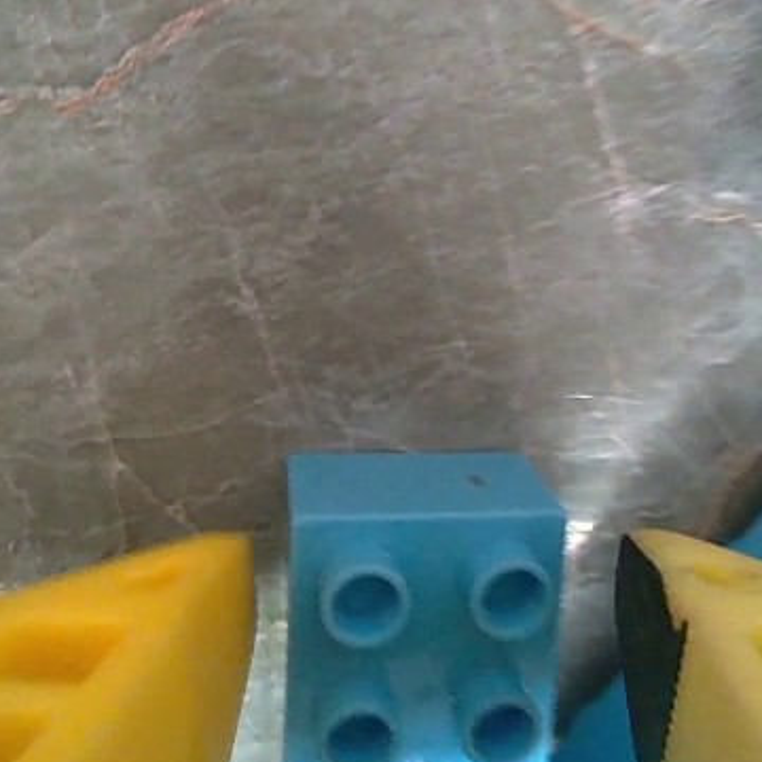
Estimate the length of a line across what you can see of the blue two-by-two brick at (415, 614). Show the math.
True size ≈ 3.1 cm
Edge pixels: (287, 612), (560, 618)
Size in the image = √((560 - 287)² + (618 - 612)²) = 273 px
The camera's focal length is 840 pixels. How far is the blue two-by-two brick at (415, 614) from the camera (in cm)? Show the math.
Depth = focal length × true size / size in the image = 840 × 3.1 / 273 = 9.5 cm
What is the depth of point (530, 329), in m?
0.111
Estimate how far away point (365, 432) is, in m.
0.109
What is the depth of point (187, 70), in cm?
9.8
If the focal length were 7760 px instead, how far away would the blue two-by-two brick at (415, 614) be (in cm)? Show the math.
Depth = focal length × true size / size in the image = 7760 × 3.1 / 273 = 88.1 cm
